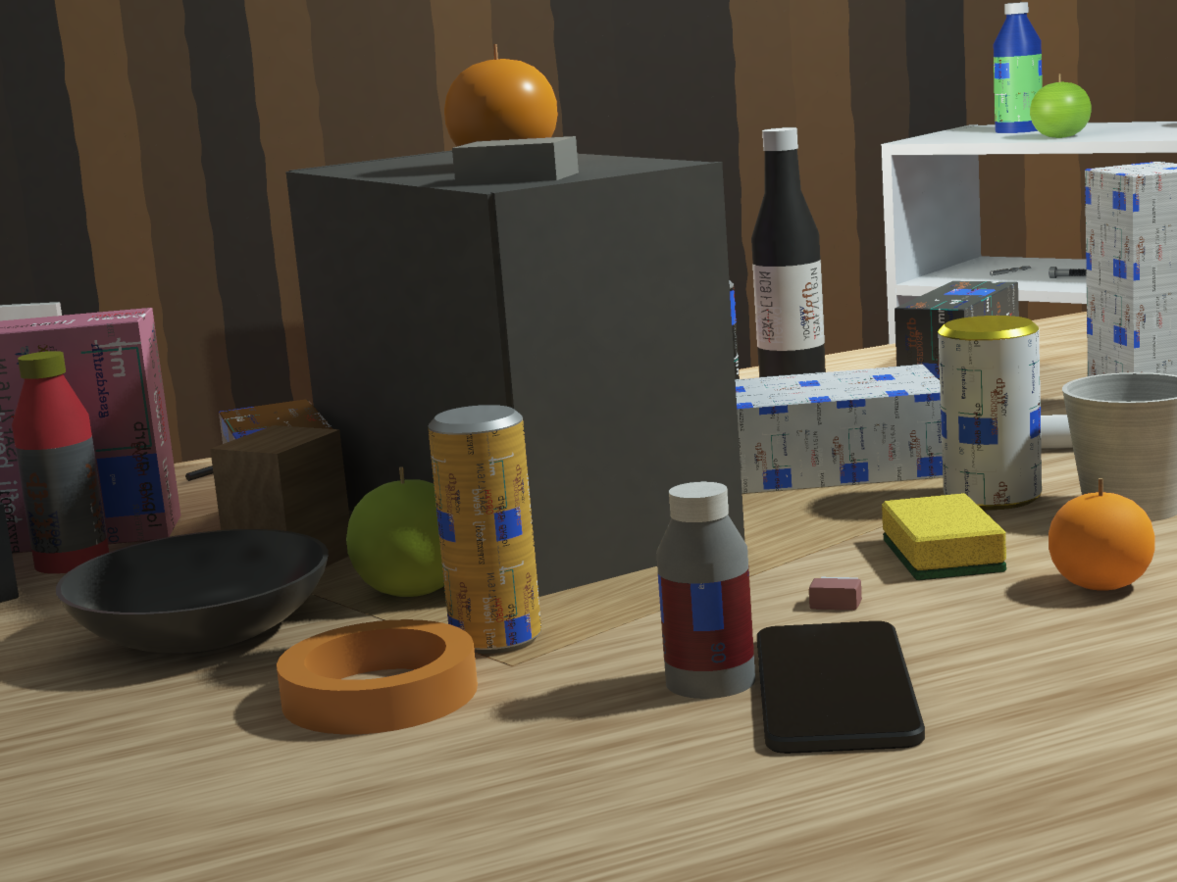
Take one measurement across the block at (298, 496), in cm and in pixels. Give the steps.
Actual size: about 8.4 cm
Opposite edges: (218, 505), (345, 491)
Apparent size = sqrt((345 - 218)^2 + (505 - 491)^2) = 128 px
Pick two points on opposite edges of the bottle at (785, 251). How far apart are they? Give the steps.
Actual size: about 5.8 cm
Opposite edges: (753, 253), (819, 250)
Apparent size = sqrt((819 - 753)^2 + (253 - 250)^2) = 66 px
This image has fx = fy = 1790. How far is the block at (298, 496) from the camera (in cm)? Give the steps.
Distance from the camera = focal length * actual size / apparent size = 1790 * 8.4 / 128 = 117.5 cm
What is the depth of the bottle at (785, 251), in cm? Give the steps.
Distance from the camera = focal length * actual size / apparent size = 1790 * 5.8 / 66 = 157.3 cm
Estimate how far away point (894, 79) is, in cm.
404.3
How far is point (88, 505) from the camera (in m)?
1.235
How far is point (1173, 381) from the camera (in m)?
1.186
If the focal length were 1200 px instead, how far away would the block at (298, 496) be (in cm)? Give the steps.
Distance from the camera = focal length * actual size / apparent size = 1200 * 8.4 / 128 = 78.8 cm
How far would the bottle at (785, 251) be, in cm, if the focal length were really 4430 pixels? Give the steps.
Distance from the camera = focal length * actual size / apparent size = 4430 * 5.8 / 66 = 389.3 cm
